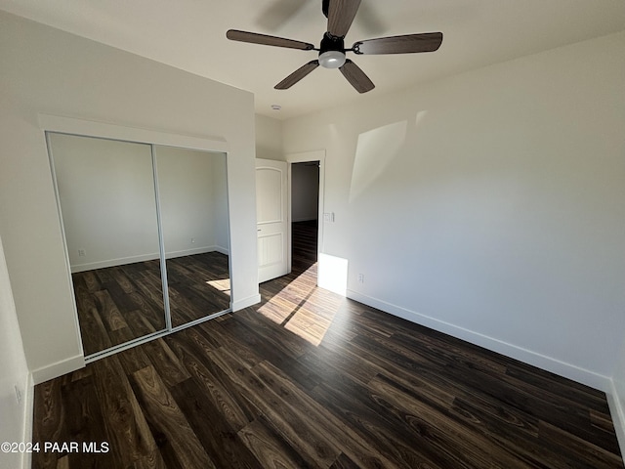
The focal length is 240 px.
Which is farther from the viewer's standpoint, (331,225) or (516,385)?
(331,225)

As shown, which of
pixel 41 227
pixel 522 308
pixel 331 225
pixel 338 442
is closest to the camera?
pixel 338 442

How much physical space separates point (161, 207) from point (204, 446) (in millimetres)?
2032

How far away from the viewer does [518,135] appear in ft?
7.00

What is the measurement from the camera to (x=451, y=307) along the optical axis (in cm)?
267

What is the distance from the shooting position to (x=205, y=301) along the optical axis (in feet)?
10.2

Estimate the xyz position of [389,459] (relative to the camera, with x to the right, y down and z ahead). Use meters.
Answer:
(0.46, 1.35, 1.46)

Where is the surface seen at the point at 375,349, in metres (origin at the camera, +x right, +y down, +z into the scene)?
(0.64, 1.17, 2.46)

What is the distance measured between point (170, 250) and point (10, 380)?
1.41 m

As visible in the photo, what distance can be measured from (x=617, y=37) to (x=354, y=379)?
10.6 ft

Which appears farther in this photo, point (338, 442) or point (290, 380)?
point (290, 380)

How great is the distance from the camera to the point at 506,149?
2199 millimetres

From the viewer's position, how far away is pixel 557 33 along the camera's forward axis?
174cm

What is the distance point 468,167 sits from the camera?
7.90ft

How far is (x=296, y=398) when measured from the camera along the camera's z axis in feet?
6.12

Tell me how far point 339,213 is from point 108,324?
298cm

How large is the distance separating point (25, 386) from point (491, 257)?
398cm

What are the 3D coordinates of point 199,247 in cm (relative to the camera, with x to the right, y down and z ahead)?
(-133, 16, 286)

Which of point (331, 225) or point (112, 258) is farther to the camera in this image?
point (331, 225)

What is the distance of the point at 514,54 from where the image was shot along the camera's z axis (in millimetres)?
2018

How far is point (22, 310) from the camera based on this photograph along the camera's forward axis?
184cm

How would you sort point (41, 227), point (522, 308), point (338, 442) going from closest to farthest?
point (338, 442)
point (41, 227)
point (522, 308)

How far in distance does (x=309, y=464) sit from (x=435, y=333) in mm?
1957
